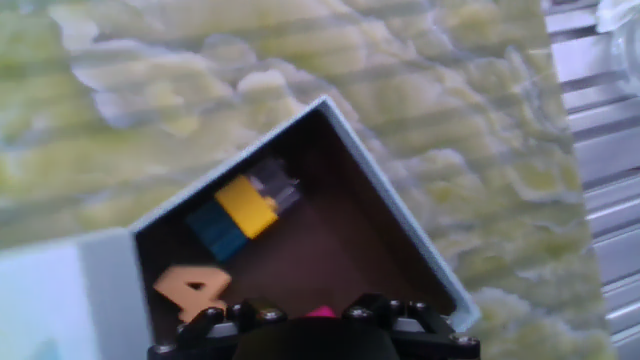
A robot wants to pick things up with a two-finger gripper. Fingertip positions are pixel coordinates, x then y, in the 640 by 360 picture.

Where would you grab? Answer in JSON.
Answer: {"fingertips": [[315, 162], [364, 134]]}

